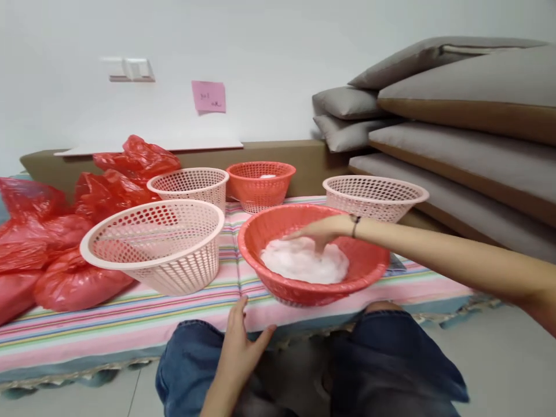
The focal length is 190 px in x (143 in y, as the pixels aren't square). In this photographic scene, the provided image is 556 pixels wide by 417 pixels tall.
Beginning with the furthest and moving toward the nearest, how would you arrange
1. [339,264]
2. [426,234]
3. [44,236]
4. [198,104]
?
1. [198,104]
2. [44,236]
3. [339,264]
4. [426,234]

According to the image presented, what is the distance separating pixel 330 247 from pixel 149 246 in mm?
543

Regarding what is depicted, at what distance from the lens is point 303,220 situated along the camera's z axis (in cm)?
53.9

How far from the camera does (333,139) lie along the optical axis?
2.839ft

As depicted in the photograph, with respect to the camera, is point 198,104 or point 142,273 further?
point 198,104

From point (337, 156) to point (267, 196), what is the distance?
56.5cm

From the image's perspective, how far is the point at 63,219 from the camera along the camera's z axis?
593mm

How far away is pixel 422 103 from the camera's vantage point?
579 mm

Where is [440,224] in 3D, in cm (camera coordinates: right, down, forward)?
(53.5, 7.0, 68.5)

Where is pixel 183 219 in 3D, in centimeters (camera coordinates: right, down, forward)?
(-29.6, 4.6, 54.9)

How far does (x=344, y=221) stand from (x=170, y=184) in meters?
0.709

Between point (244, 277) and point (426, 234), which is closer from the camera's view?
point (426, 234)

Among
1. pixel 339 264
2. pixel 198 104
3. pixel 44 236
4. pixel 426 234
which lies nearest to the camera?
pixel 426 234

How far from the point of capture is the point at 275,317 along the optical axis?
1.551ft

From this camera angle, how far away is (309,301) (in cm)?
38.8

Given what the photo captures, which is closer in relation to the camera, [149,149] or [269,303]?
[269,303]

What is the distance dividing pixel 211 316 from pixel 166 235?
1.091 ft

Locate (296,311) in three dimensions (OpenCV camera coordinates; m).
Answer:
(0.046, 0.356, 0.487)

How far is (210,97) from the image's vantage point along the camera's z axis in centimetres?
82.4

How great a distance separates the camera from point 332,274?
0.442 metres

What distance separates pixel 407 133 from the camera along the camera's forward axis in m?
0.652

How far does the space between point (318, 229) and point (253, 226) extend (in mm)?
171

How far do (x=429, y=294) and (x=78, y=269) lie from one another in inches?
36.58
